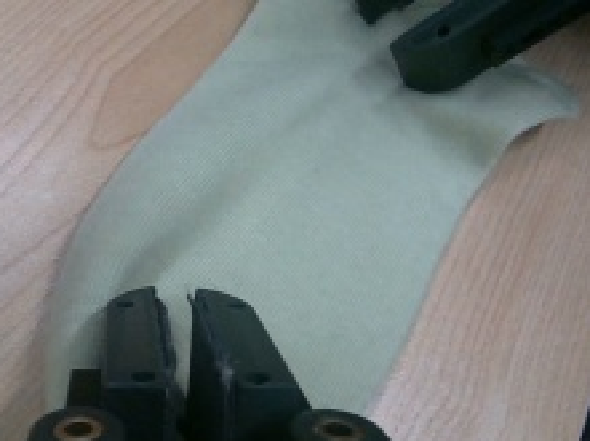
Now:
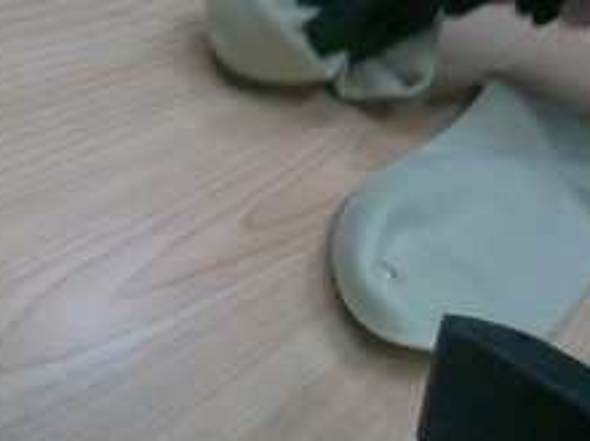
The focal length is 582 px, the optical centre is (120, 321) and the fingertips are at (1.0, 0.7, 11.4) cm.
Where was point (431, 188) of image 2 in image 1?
[199, 177]
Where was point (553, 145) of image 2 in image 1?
[376, 36]
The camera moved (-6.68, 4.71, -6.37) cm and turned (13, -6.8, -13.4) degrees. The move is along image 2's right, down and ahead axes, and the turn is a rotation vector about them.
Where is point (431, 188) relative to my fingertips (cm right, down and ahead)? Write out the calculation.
Match in image 1: (199, 177)
Lens distortion: small
Corrected for the turn = (199, 177) rotated by (-13, 6.8, 13.4) degrees = (284, 339)
Parallax in y = 339 - 188 = 151 px
Pixels from centre = 339 - 321 = 18 px
Depth = (focal length * move down - pixels from centre * move ahead) / parallax = (582 * 4.71 - 18 * (-6.37)) / 151 = (2741.22 - (-114.66)) / 151 = 2855.88 / 151 = 18.9 cm
Right of the camera = (x - centre x) * depth / focal length = (431 - 120) * 18.9 / 582 = 10.1 cm
Down from the camera = (y - centre y) * depth / focal length = (188 - 321) * 18.9 / 582 = -4.3 cm
From the fingertips = (right, down, depth) - fingertips = (10.1, -4.3, 18.9) - (1.0, 0.7, 11.4) = (9.1, -5.0, 7.5) cm
Would the fingertips close on that exact spot? no
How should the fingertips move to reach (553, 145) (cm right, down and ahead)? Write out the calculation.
Match in image 1: (376, 36)
Lens distortion: small
Corrected for the turn = (376, 36) rotated by (-13, 6.8, 13.4) degrees = (486, 244)
Parallax in y = 244 - 145 = 99 px
Pixels from centre = 244 - 321 = -77 px
Depth = (focal length * move down - pixels from centre * move ahead) / parallax = (582 * 4.71 - (-77) * (-6.37)) / 99 = (2741.22 - 490.49) / 99 = 2250.73 / 99 = 22.7 cm
Right of the camera ~ 17.1 cm
Down from the camera ~ -6.9 cm
From the fingertips = (right, down, depth) - fingertips = (17.1, -6.9, 22.7) - (1.0, 0.7, 11.4) = (16.1, -7.6, 11.3) cm
Would the fingertips close on that exact spot? no
